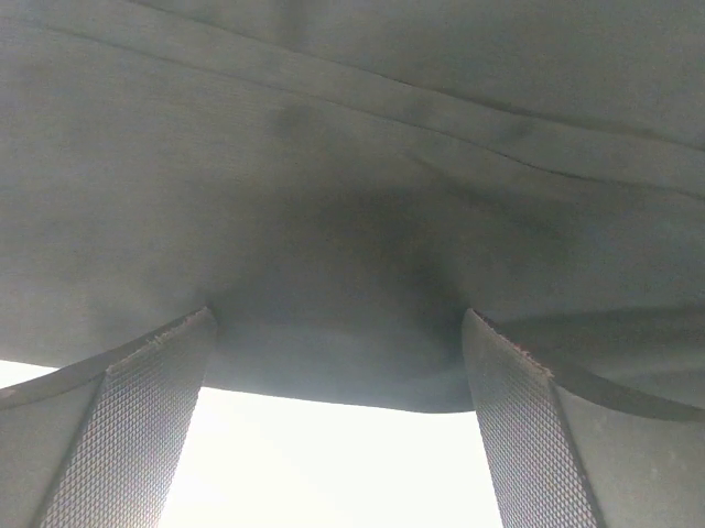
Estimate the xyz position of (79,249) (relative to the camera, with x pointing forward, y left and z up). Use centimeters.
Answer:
(15.5, 9.9, 0.7)

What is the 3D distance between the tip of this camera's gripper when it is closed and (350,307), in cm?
0.6

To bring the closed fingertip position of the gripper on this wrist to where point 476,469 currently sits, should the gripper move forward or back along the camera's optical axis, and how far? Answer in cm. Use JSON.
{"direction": "forward", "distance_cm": 2.4}

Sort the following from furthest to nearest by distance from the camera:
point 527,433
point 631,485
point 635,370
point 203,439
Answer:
point 203,439, point 635,370, point 527,433, point 631,485

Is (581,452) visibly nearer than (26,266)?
Yes

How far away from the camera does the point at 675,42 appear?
0.408 ft

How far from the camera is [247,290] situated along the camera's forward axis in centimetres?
15.1

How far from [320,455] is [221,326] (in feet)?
0.227

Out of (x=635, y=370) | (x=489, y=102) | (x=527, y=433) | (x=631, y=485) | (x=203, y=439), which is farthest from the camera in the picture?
(x=203, y=439)

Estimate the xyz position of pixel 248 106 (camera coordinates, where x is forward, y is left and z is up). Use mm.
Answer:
(137, 33, 52)

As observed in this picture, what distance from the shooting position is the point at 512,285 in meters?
0.150

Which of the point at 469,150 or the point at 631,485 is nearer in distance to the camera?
the point at 631,485

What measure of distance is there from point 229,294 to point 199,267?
1.4 cm

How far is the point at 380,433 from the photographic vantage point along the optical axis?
170 mm

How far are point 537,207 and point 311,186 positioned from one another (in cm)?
7.4

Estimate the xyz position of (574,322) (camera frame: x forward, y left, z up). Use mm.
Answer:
(152, -78, -19)

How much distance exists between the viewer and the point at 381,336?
0.507ft

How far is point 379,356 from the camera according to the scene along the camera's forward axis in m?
0.157

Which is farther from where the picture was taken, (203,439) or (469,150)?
(203,439)

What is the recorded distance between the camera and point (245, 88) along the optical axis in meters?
0.136

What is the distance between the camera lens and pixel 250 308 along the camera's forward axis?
153 millimetres

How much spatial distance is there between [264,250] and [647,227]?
0.129 m

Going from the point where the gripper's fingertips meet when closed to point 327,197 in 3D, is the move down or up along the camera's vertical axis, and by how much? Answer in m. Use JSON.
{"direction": "up", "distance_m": 0.040}

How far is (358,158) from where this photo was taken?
0.139 metres

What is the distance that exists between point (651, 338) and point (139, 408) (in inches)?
6.45

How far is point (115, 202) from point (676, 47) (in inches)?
7.23

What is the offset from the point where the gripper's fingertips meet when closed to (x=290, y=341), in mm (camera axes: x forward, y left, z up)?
(7, 16, -10)
